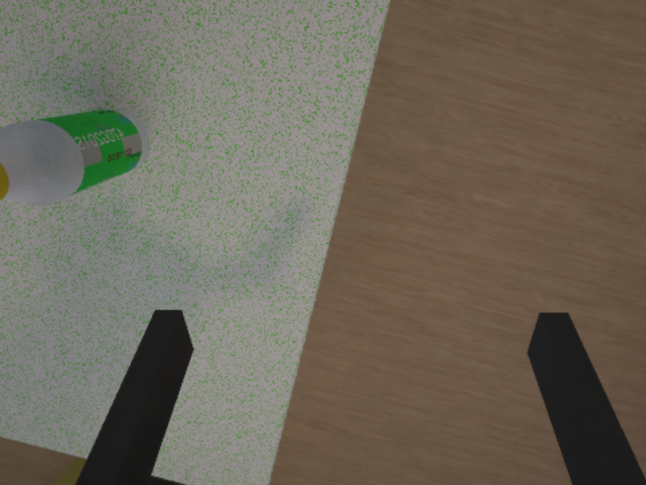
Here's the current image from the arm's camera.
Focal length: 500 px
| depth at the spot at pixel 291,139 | 0.426m |
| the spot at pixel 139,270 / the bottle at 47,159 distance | 0.185m |
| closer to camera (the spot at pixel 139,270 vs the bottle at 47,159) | the bottle at 47,159 |
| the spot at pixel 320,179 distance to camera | 0.434m |
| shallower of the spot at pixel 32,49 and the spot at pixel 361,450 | the spot at pixel 32,49 |
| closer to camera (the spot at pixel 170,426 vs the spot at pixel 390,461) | the spot at pixel 170,426 |
